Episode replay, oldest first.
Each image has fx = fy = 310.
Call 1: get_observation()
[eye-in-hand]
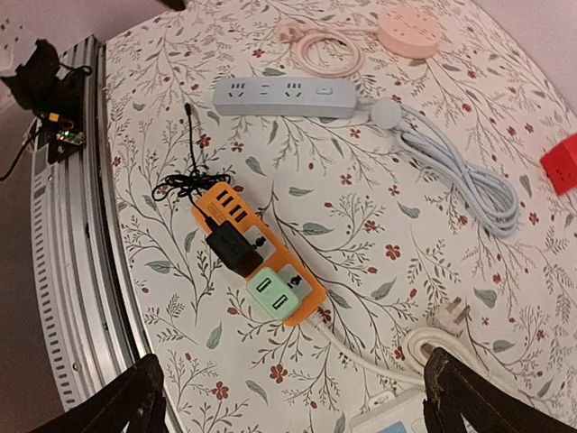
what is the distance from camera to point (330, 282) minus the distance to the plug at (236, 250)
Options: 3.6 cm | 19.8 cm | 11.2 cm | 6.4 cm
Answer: 6.4 cm
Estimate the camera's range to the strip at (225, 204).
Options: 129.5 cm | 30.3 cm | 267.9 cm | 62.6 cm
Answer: 30.3 cm
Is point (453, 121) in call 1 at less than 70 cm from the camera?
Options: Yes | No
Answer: Yes
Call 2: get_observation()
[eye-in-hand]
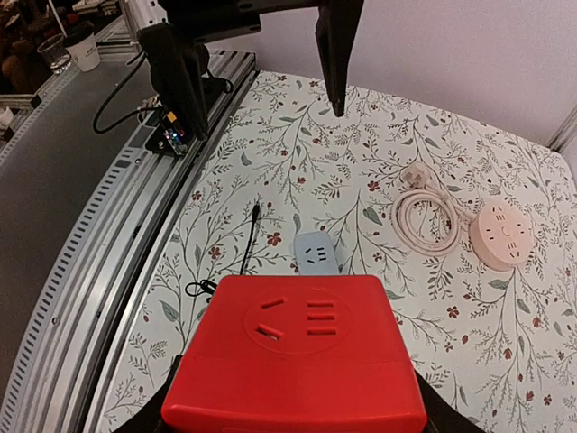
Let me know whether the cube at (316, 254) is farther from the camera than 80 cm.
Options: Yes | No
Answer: No
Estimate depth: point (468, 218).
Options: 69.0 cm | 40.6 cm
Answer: 40.6 cm
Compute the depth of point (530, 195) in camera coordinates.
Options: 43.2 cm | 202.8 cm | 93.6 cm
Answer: 43.2 cm
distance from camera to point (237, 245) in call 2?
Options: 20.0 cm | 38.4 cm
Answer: 38.4 cm
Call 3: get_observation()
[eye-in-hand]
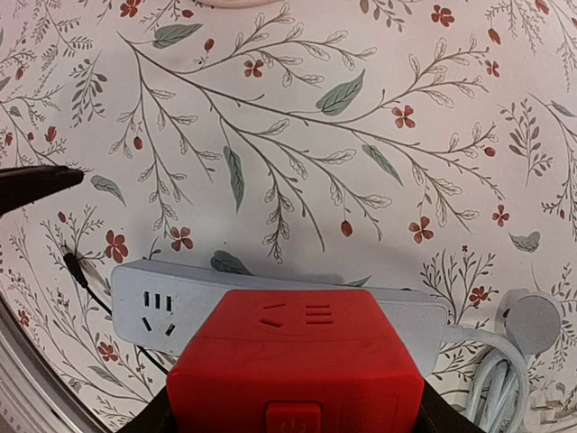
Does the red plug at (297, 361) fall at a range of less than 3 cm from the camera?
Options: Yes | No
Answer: No
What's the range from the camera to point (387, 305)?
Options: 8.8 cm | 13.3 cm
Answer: 13.3 cm
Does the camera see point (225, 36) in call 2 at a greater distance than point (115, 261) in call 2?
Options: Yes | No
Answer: No
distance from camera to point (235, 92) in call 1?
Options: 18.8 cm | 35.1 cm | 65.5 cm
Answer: 35.1 cm
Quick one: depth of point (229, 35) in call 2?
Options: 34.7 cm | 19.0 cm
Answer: 19.0 cm
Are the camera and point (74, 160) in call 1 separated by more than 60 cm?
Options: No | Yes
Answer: No
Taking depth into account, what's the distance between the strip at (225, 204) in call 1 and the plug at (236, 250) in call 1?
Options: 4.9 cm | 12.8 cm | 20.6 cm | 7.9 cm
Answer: 7.9 cm
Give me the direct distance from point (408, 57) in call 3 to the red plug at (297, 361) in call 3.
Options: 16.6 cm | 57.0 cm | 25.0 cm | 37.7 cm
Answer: 16.6 cm
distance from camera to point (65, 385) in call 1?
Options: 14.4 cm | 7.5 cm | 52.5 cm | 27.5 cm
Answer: 27.5 cm
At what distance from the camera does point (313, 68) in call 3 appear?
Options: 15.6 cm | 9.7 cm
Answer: 15.6 cm
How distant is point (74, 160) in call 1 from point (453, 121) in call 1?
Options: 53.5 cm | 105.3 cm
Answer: 53.5 cm
